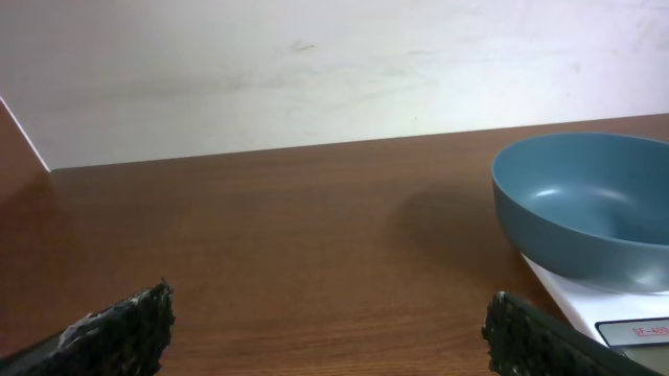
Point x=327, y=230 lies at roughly 0.40 m from the camera.
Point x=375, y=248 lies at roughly 0.37 m from the camera.
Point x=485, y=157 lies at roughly 0.52 m from the camera.
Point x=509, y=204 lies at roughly 0.26 m from the camera.
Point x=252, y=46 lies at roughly 0.55 m from the camera.
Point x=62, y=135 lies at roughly 0.62 m from the camera.
